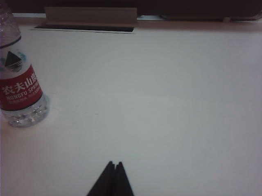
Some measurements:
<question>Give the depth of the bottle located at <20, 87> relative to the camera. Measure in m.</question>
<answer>~0.256 m.</answer>
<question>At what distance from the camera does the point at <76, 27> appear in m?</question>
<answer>~0.697 m.</answer>
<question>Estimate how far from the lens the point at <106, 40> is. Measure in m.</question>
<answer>~0.579 m.</answer>
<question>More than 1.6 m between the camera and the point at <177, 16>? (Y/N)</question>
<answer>N.</answer>
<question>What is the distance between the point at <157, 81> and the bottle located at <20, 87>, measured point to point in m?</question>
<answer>~0.244 m.</answer>
